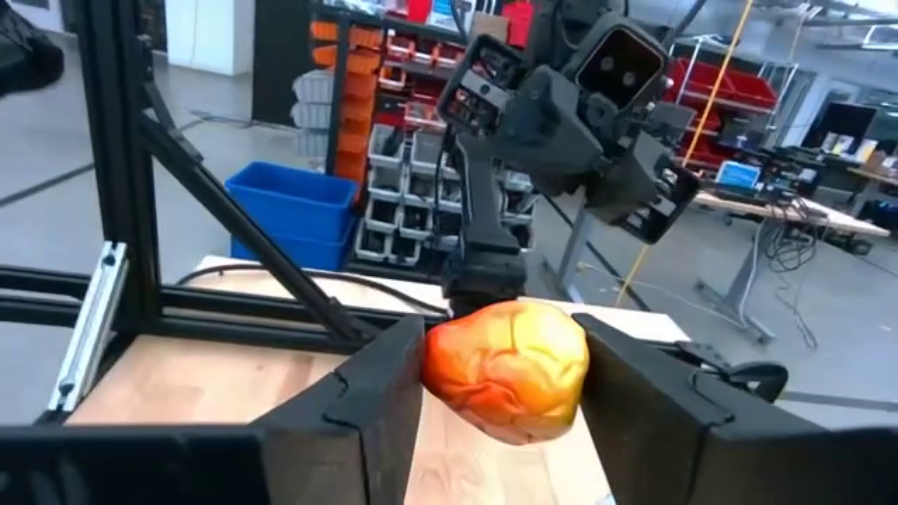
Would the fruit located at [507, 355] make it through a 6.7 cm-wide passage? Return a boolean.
True
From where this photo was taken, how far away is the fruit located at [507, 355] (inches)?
Approx. 3.4 in.
